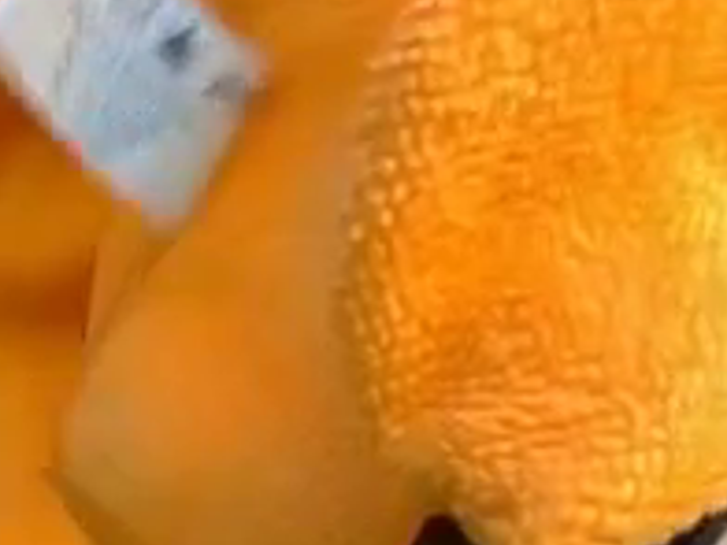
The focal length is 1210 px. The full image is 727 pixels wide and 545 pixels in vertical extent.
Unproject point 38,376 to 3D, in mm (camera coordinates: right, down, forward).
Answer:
(-70, 23, 264)

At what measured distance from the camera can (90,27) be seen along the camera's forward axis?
0.192 metres

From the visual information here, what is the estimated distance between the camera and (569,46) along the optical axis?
0.352 ft

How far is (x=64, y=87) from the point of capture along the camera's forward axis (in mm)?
191

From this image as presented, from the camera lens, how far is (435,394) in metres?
0.103

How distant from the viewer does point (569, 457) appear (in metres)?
0.098

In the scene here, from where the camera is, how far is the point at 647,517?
0.096m

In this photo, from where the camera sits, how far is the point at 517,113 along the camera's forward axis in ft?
0.349

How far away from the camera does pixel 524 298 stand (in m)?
0.105

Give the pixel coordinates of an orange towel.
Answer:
(636, 139)

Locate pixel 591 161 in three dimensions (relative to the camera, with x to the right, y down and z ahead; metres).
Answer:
(0.020, -0.010, 0.108)
